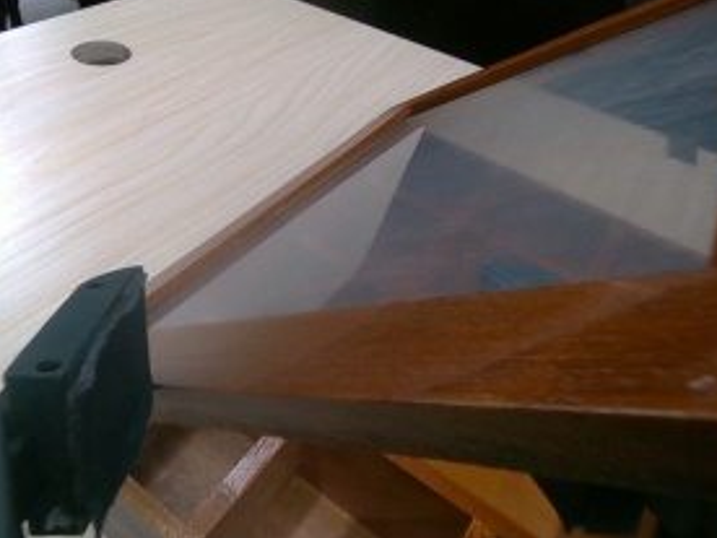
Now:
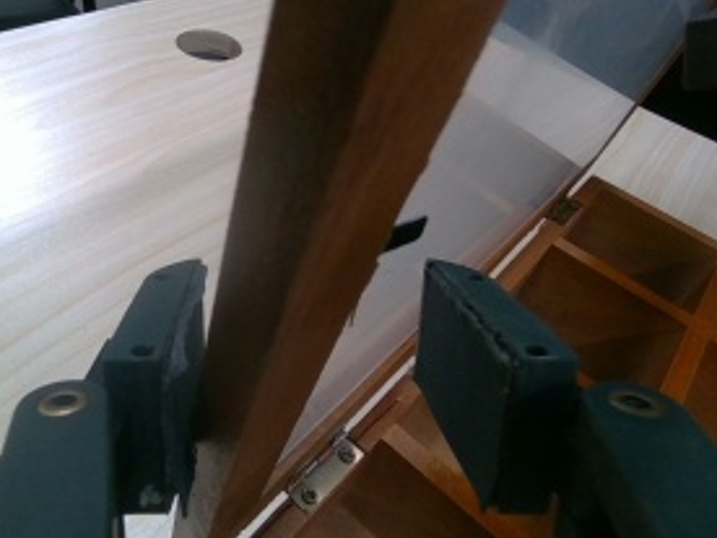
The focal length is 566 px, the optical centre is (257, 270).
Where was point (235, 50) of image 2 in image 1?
[125, 55]
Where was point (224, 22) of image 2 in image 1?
[119, 31]
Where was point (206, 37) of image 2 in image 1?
[100, 47]
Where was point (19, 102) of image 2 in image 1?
out of view
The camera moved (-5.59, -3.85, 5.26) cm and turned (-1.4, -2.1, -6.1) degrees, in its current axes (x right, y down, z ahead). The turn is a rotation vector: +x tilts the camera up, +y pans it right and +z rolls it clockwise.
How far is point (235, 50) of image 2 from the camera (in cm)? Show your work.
Same point in image 1: (125, 55)
Lens distortion: small
Corrected for the turn = (125, 55) rotated by (1.4, 2.1, 6.1) degrees = (170, 29)
Shift in x = 170 - 235 = -65 px
Pixels from centre = 170 - 257 = -87 px
Depth = (focal length * move right - pixels from centre * move ahead) / shift = (566 * (-5.59) - (-87) * 5.26) / (-65) = (-3163.94 - (-457.62)) / (-65) = -2706.32 / (-65) = 41.6 cm
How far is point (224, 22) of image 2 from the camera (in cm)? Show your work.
Same point in image 1: (119, 31)
Lens distortion: small
Corrected for the turn = (119, 31) rotated by (1.4, 2.1, 6.1) degrees = (166, 4)
Shift in x = 166 - 224 = -58 px
Pixels from centre = 166 - 257 = -91 px
Depth = (focal length * move right - pixels from centre * move ahead) / shift = (566 * (-5.59) - (-91) * 5.26) / (-58) = (-3163.94 - (-478.66)) / (-58) = -2685.28 / (-58) = 46.3 cm
